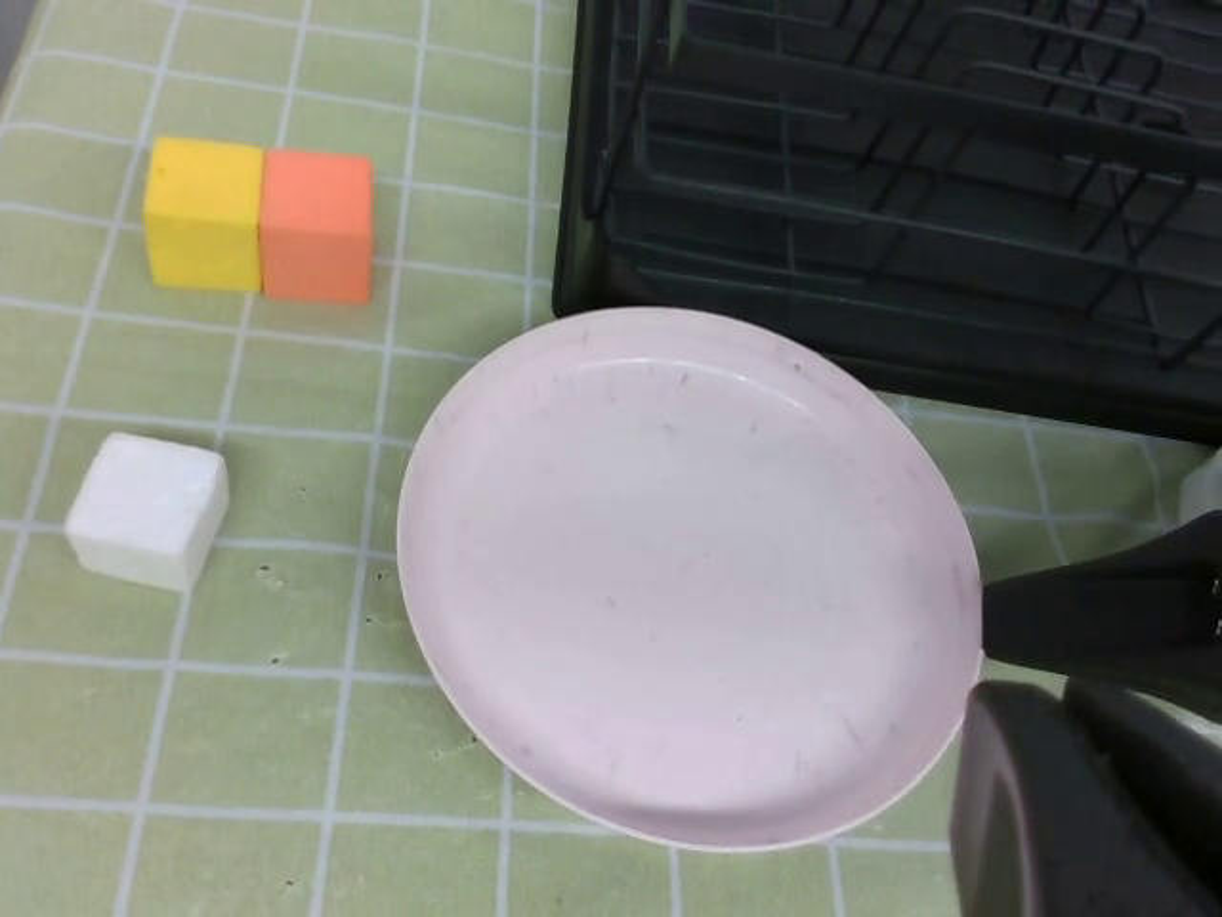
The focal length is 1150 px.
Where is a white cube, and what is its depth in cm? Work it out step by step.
Pixel: (149, 511)
Edge pixels: (129, 582), (165, 441)
Apparent size = √((165 - 129)² + (582 - 441)²) = 146 px
True size ≈ 4.3 cm
Depth = focal length · true size / apparent size = 1150 · 4.3 / 146 = 33.9 cm
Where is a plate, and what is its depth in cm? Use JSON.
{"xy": [686, 572], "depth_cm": 38.5}
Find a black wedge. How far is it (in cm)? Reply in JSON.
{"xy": [1011, 616], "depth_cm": 35.8}
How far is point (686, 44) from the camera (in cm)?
31.7
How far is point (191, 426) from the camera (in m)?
0.379
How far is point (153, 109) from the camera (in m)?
0.451
